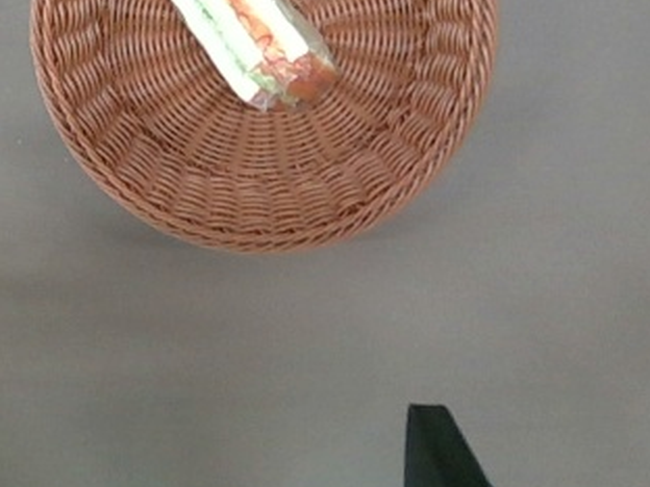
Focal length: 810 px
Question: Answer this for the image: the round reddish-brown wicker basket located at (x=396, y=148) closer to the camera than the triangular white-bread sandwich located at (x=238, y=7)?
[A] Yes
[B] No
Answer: B

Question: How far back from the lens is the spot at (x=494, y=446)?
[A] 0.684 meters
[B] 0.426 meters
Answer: A

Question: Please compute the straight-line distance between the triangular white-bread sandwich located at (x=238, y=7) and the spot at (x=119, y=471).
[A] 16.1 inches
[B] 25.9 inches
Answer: A

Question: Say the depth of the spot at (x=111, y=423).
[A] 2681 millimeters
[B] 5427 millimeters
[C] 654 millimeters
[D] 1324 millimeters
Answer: C

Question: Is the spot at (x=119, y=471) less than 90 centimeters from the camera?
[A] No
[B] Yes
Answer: B

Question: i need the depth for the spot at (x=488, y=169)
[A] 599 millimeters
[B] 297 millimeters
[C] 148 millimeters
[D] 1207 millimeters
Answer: A

